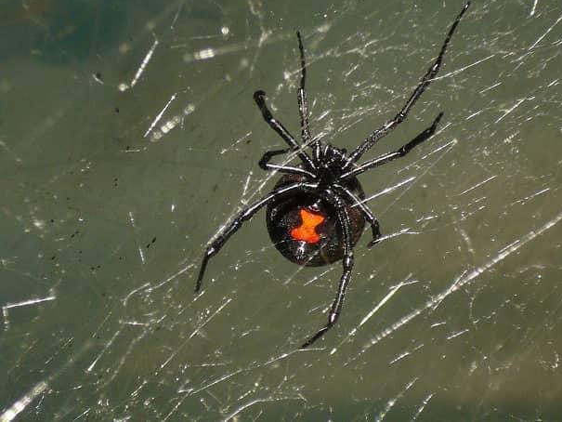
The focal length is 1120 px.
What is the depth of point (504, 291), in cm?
10.1
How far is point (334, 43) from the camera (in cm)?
10.0
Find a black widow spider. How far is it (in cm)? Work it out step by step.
Pixel: (323, 191)
Edge pixels: (198, 288), (468, 1)
Size in the image = √((468 − 198)² + (288 − 1)²) = 394 px
Physical size ≈ 3.5 cm
Distance = focal length × physical size ÷ size in the image = 1120 × 3.5 ÷ 394 = 9.9 cm
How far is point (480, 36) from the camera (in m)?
0.10
